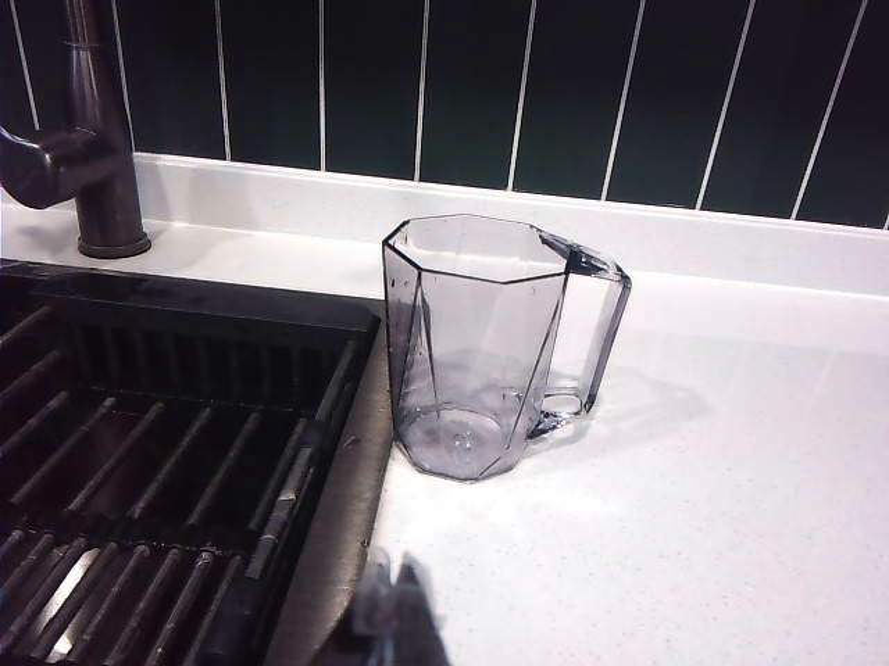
fingertips—the slotted black rack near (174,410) distance?
Answer: Approx. 367 mm.
Compared with the jaws, is the faucet on the left or the right?
Answer: Left.
Along the approach vector, what's the offset from the TCP to the faucet?
Answer: Approx. 335 mm.
